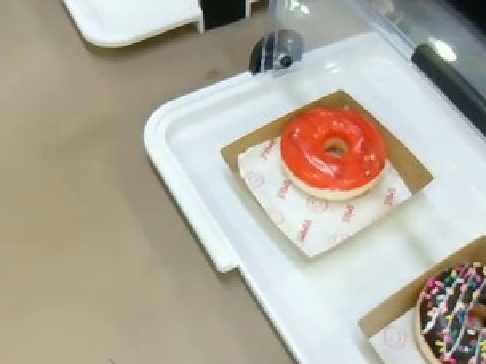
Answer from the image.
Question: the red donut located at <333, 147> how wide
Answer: My estimate is 9.2 cm.

